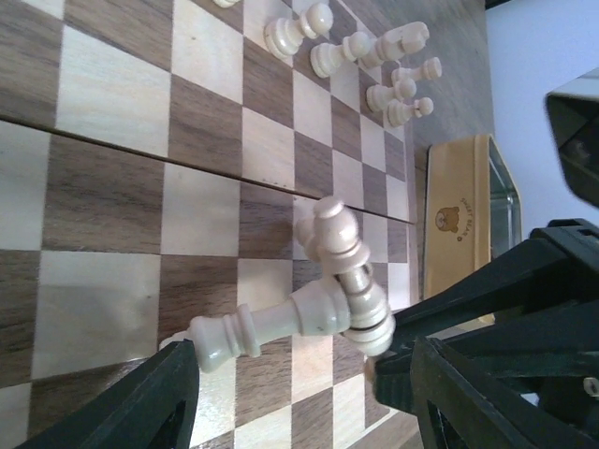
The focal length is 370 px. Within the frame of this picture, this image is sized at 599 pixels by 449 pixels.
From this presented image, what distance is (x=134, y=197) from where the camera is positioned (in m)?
0.104

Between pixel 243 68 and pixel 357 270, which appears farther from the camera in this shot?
pixel 243 68

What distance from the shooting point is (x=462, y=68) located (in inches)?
20.61

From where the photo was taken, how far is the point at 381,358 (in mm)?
129

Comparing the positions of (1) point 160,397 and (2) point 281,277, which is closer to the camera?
(1) point 160,397

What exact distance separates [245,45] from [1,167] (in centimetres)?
9.8

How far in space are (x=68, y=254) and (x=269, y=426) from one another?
0.097 meters

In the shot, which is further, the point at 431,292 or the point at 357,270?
the point at 431,292

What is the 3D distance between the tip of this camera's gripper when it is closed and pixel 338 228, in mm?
36

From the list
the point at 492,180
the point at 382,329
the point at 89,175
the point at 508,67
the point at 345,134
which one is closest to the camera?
the point at 89,175

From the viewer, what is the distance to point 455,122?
471 mm

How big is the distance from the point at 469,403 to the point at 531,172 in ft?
2.455

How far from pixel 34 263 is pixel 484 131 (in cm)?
65.5

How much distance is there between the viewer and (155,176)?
0.110 m

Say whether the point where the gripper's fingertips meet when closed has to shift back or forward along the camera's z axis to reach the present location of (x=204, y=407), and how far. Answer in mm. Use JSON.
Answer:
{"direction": "forward", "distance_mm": 23}

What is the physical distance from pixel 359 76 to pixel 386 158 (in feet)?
0.176

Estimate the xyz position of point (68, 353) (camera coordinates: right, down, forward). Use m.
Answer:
(-0.057, 0.031, 0.088)

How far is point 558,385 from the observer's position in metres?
0.117

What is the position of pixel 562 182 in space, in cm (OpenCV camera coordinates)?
(46.7, -8.1, 65.3)

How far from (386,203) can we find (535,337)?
0.441 feet

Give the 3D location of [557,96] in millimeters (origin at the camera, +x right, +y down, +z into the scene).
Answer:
(82, -42, 117)

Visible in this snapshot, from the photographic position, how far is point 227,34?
13.8 cm

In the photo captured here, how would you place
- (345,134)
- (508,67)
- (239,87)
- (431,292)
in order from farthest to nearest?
(508,67)
(431,292)
(345,134)
(239,87)

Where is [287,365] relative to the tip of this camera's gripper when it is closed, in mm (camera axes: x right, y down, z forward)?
(-7, 22, 55)

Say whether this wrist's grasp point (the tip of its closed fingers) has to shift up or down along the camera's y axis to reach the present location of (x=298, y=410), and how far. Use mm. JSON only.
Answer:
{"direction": "down", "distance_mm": 42}

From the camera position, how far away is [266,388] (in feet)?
0.460

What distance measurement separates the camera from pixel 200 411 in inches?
4.59
